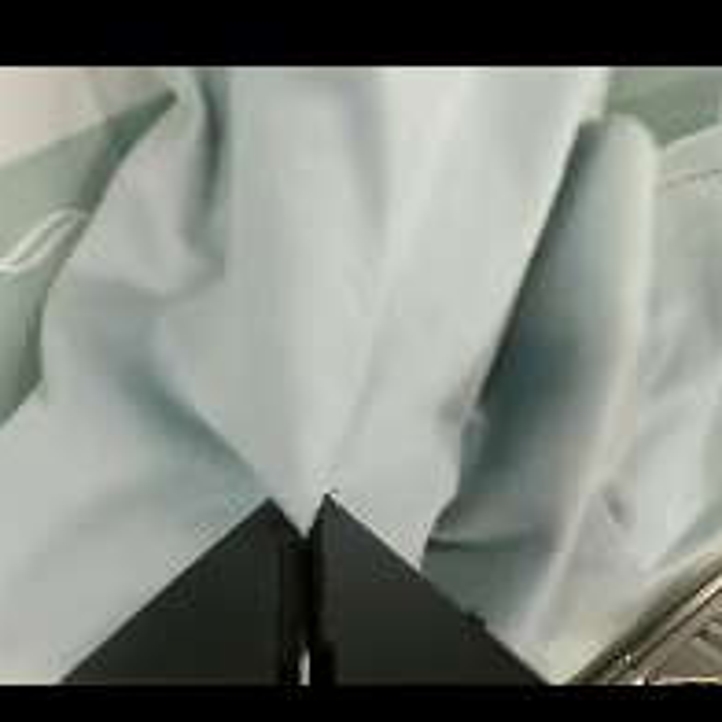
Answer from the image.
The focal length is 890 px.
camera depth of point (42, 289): 8.2 inches
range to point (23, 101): 7.6 inches
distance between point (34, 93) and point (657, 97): 8.1 inches
